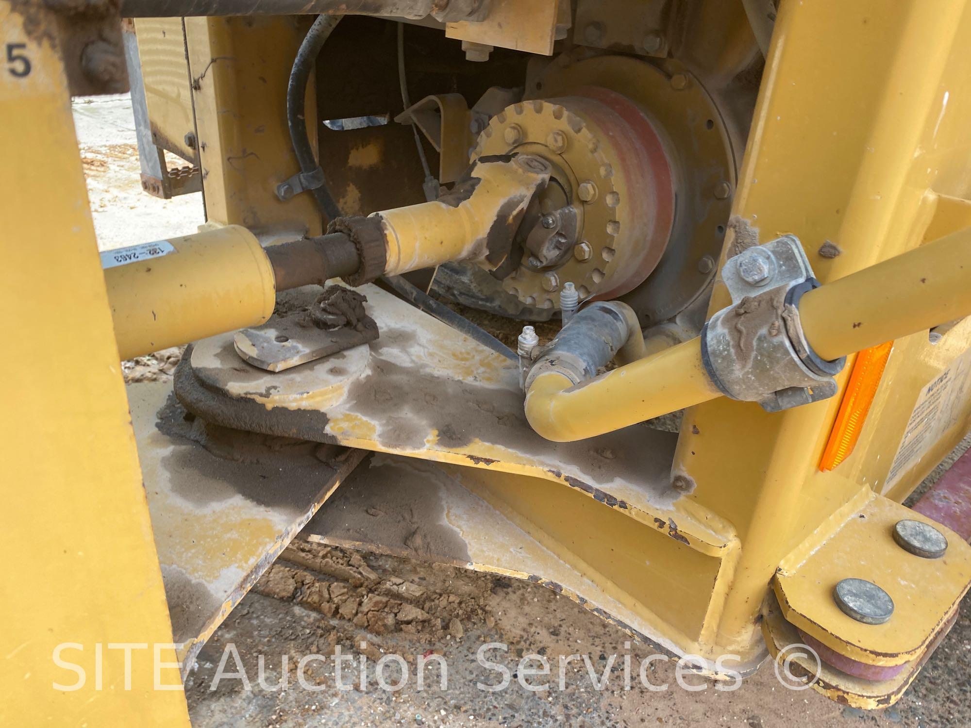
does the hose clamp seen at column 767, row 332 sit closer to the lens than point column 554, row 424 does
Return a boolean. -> true
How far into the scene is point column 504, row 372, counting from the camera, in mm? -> ~1641 millimetres
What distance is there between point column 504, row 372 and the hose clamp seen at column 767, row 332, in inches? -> ~23.4 inches
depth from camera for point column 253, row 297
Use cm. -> ~128.5 centimetres
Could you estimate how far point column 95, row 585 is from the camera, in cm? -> ~107.4 centimetres
